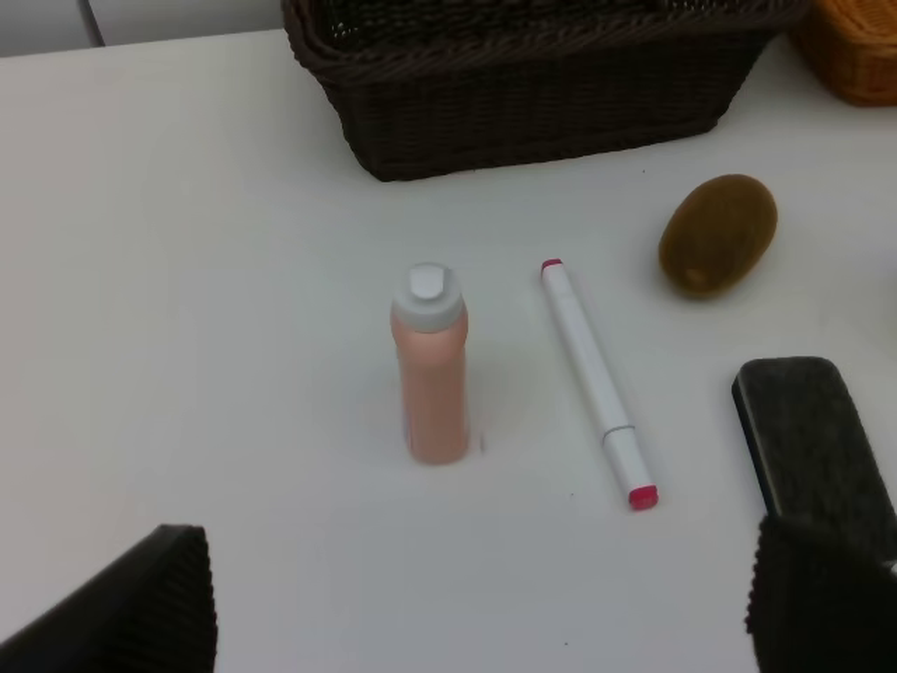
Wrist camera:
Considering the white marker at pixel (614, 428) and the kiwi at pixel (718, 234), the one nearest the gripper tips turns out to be the white marker.
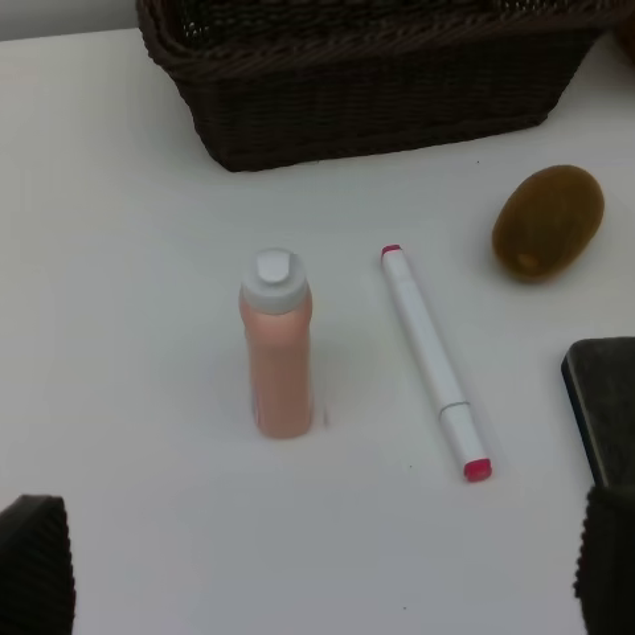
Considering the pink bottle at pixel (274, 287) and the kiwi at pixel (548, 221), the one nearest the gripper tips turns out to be the pink bottle.
